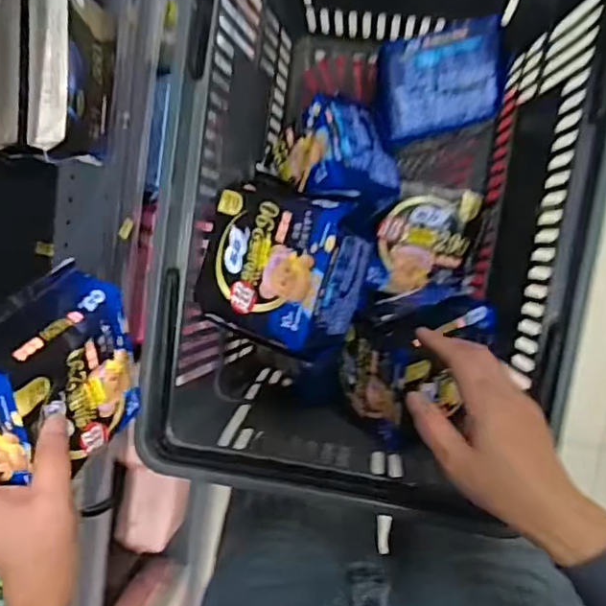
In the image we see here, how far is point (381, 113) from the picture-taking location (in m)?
0.580

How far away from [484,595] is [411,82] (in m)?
0.440

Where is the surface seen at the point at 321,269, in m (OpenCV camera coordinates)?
(0.014, -0.025, 0.464)

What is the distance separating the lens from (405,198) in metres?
0.592

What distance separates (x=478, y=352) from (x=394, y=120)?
0.266 meters

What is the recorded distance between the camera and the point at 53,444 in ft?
1.259

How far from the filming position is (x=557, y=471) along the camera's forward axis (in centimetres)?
36.2

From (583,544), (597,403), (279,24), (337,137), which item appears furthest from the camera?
(597,403)

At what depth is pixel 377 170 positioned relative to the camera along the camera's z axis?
0.564 metres

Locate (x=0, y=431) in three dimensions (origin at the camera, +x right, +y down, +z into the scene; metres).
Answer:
(-0.186, 0.079, 0.368)

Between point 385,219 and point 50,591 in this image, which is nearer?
point 50,591

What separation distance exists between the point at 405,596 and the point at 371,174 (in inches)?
13.83

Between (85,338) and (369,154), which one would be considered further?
(369,154)

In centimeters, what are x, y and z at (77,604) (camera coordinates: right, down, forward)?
(-26.6, 35.6, 70.2)

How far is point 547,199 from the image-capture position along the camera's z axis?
0.495 meters

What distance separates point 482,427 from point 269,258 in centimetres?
20.7

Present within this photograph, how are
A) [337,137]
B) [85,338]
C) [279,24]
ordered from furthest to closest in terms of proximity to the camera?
[279,24]
[337,137]
[85,338]

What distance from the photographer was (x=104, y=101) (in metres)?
0.622

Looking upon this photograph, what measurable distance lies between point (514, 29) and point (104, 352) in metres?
0.470

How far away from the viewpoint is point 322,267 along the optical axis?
18.29 inches

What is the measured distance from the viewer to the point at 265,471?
19.85 inches

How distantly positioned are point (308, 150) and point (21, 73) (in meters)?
0.276
